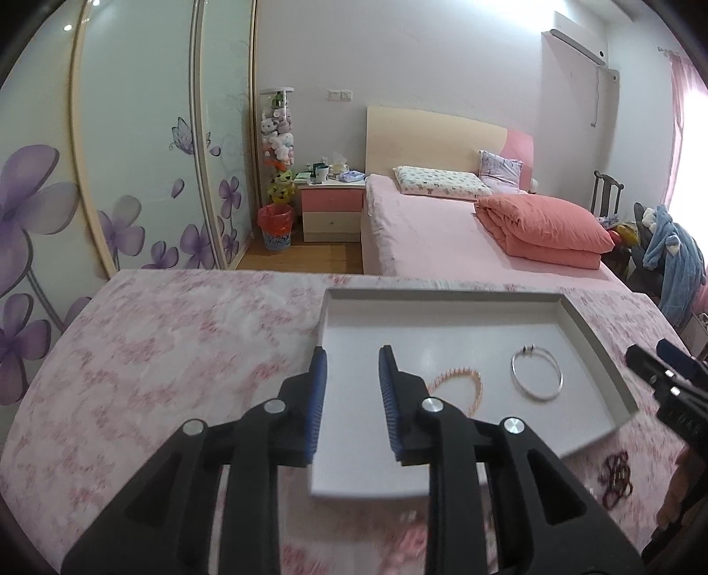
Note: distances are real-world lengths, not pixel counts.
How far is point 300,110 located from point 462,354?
83.43 inches

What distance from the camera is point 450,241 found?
1160mm

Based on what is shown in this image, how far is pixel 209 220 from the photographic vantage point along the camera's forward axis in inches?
52.91

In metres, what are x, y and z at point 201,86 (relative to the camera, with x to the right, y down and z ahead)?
(-0.757, -1.005, 0.911)

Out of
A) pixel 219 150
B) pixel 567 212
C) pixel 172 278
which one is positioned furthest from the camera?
pixel 219 150

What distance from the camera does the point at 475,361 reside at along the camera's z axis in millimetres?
251

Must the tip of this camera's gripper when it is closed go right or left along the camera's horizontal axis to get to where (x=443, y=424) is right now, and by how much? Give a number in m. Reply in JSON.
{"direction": "right", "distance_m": 0.026}

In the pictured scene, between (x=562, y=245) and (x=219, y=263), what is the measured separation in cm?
185.5

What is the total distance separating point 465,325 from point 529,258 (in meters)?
1.054

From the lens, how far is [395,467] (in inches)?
6.58

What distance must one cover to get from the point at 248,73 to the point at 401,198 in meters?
1.520

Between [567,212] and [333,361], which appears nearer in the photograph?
[333,361]

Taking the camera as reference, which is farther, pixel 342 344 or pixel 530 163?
pixel 530 163

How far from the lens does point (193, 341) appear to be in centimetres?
25.8

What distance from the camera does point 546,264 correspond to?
1061 mm

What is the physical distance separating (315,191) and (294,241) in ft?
1.441

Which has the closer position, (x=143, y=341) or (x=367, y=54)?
(x=143, y=341)

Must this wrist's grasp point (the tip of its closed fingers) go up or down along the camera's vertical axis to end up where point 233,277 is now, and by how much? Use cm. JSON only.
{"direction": "up", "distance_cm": 5.0}

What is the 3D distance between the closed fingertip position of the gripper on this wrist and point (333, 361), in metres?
0.125

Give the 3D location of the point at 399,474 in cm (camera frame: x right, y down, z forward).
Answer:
(3.4, 13.6, 16.3)

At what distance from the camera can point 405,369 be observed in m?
0.244

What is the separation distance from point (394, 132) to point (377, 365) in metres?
2.008

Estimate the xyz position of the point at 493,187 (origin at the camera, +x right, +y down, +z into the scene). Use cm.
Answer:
(104.2, -74.8, 172.6)

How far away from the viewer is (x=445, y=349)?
0.265 meters

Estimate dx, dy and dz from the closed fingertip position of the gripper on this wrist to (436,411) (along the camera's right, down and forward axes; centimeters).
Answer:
(2.5, 0.2, -5.8)

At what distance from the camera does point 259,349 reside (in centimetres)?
25.9

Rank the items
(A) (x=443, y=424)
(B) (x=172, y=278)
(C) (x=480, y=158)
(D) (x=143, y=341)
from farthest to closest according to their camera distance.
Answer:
1. (C) (x=480, y=158)
2. (B) (x=172, y=278)
3. (D) (x=143, y=341)
4. (A) (x=443, y=424)
